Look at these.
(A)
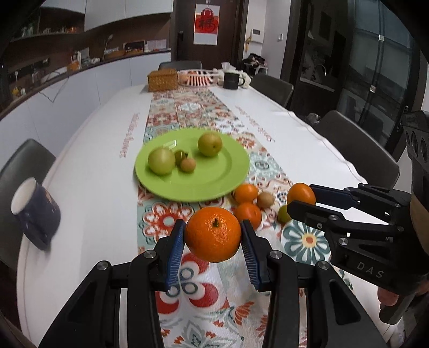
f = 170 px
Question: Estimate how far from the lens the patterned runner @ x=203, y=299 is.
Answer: Its depth is about 0.157 m.

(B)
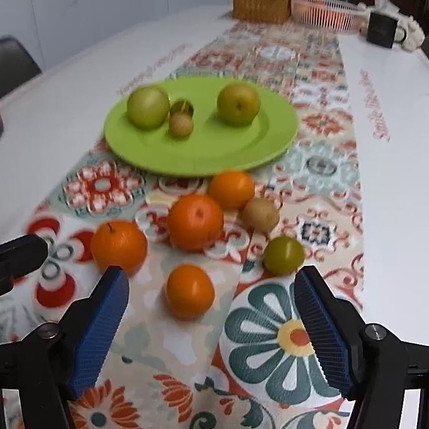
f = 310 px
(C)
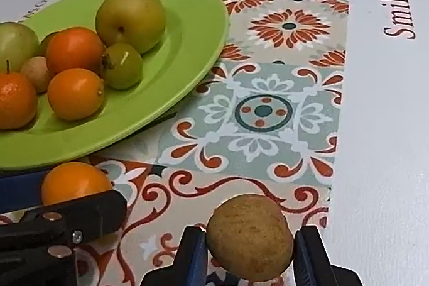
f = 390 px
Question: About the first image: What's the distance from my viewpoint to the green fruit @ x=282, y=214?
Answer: Its depth is about 0.231 m.

